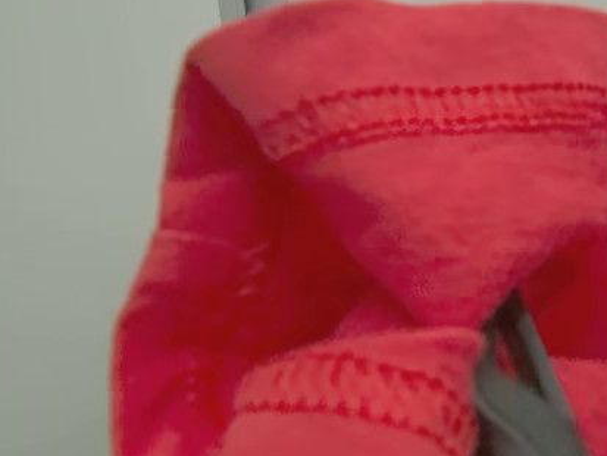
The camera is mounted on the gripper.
<question>depth from camera for point (53, 38)
(1) 59.0 cm
(2) 28.5 cm</question>
<answer>(1) 59.0 cm</answer>
<question>Depth of point (85, 33) from the viewer?
(1) 41.4 cm
(2) 28.4 cm
(3) 19.4 cm
(4) 60.4 cm</question>
<answer>(4) 60.4 cm</answer>
<question>Need depth of point (149, 100) from the camera.
(1) 65.5 cm
(2) 39.9 cm
(3) 107.4 cm</question>
<answer>(1) 65.5 cm</answer>
<question>Point (116, 211) — depth?
(1) 110.3 cm
(2) 66.3 cm</question>
<answer>(2) 66.3 cm</answer>
<question>is the camera less than 100 cm away from point (18, 222)
(1) Yes
(2) No</question>
<answer>(1) Yes</answer>
<question>Where along the depth axis is point (156, 31), counting from the camera?
(1) 38.3 cm
(2) 64.0 cm</question>
<answer>(2) 64.0 cm</answer>
<question>Would point (63, 389) be more than 100 cm from the camera in this shot?
(1) Yes
(2) No</question>
<answer>(2) No</answer>
<question>how far away is point (85, 33) from point (116, 211)
(1) 14.8 cm
(2) 28.7 cm</question>
<answer>(1) 14.8 cm</answer>
